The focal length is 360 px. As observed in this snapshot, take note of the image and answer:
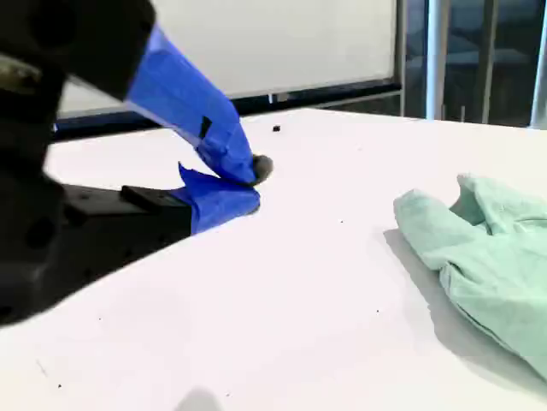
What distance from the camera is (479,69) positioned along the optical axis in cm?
147.6

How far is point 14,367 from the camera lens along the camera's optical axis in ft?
0.520

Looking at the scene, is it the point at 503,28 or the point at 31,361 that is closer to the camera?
the point at 31,361

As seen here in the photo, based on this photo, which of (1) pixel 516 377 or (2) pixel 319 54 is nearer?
(1) pixel 516 377

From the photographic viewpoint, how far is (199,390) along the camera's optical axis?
0.137 metres

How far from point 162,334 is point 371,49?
91.9cm

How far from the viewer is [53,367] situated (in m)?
0.156

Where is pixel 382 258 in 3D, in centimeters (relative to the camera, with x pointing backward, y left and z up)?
(-20.1, -4.9, -3.6)

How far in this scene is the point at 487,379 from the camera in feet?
0.424

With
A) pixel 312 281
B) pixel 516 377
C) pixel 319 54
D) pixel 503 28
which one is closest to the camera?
pixel 516 377

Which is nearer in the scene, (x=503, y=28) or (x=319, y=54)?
(x=319, y=54)

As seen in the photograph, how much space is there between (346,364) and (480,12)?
1628mm

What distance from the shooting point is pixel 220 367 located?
5.74 inches

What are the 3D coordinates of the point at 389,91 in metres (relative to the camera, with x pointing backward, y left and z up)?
(-0.963, -0.251, 0.306)

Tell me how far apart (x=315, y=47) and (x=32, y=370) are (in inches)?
34.33

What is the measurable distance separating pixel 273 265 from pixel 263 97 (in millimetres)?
734

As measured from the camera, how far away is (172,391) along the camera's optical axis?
138 mm

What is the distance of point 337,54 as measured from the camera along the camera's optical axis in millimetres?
896

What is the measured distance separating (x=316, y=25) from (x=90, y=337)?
86.2 cm

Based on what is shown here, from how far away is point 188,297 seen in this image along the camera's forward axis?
0.625 ft

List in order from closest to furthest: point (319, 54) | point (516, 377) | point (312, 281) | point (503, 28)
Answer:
point (516, 377), point (312, 281), point (319, 54), point (503, 28)

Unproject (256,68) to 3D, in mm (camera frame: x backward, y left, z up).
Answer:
(-849, 82, 326)

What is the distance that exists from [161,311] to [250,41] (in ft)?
2.555
